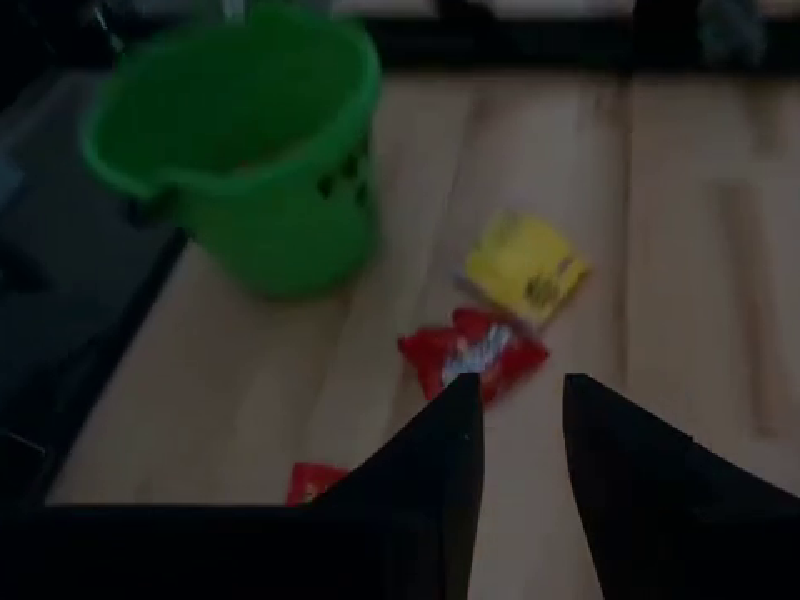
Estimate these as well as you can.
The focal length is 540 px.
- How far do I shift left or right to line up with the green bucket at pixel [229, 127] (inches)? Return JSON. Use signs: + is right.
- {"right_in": -7.1}
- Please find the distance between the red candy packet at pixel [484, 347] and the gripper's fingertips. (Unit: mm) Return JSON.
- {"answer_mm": 215}
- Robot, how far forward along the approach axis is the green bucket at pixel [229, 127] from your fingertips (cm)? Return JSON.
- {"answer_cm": 29.3}
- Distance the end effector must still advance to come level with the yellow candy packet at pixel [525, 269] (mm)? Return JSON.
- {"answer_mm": 248}
